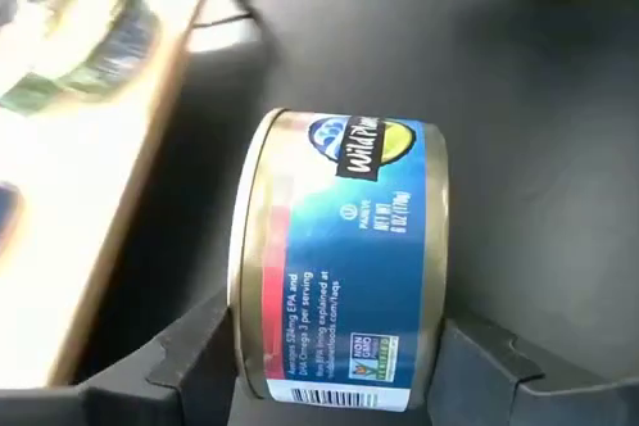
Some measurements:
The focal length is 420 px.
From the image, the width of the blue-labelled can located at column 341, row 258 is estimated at 4 cm.
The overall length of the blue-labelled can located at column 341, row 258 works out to 7 cm.
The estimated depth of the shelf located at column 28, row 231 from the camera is 26 cm.
